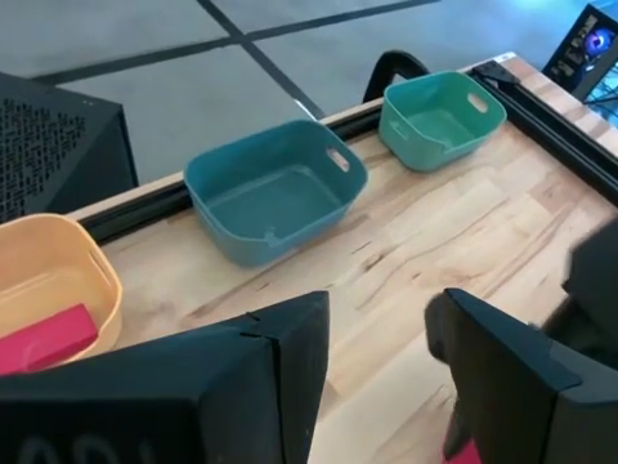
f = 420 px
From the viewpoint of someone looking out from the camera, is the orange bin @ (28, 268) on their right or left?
left
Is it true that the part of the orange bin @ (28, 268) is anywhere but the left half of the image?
no
